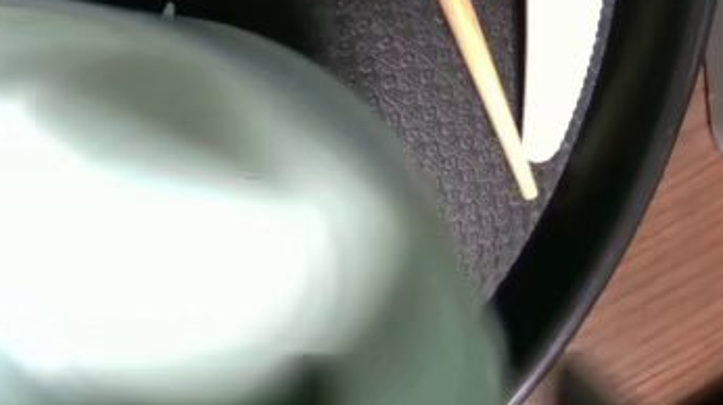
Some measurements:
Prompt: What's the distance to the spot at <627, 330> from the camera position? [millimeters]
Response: approximately 217 millimeters

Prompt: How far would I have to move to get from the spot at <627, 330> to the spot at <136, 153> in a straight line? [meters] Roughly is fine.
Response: approximately 0.17 meters

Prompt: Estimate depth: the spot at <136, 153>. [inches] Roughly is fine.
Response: approximately 4 inches

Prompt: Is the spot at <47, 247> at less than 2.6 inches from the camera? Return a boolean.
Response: false

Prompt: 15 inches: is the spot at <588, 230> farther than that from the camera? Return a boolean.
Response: false

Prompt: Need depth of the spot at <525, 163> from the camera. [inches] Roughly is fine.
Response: approximately 7 inches

